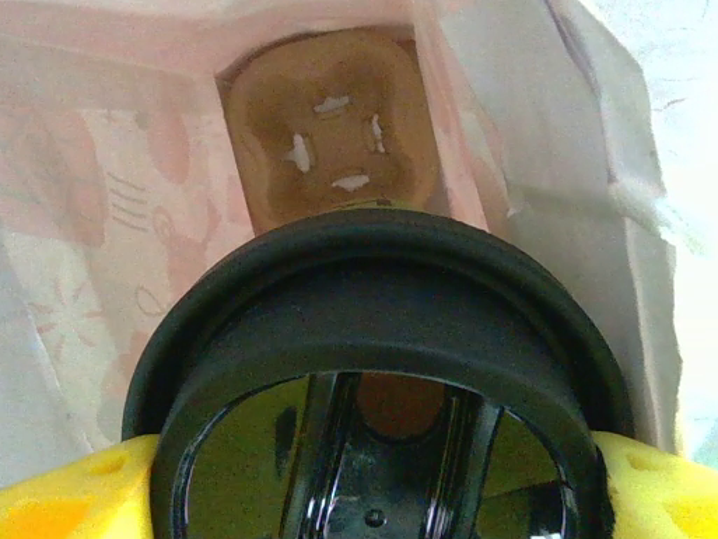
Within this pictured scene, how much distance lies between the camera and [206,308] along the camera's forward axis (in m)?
0.089

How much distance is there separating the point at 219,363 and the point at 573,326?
53 millimetres

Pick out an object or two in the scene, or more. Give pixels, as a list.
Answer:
- brown cardboard cup carrier [328,128]

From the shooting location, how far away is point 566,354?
0.292ft

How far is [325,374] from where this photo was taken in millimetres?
75

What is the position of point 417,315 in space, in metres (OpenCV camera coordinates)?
(0.008, 0.006, 0.074)

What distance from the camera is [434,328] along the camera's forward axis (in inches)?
2.85

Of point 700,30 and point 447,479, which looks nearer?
point 447,479

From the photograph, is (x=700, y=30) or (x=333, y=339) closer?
(x=333, y=339)

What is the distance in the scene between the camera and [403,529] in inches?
3.25

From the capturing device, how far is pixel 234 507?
0.263 ft

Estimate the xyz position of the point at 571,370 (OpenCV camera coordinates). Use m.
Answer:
(0.035, 0.017, 0.090)

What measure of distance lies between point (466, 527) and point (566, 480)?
0.016 metres

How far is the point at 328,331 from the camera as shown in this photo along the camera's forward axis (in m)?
0.072

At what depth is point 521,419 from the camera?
74 millimetres

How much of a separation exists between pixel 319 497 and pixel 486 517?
0.080 feet

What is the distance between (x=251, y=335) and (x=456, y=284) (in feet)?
0.103
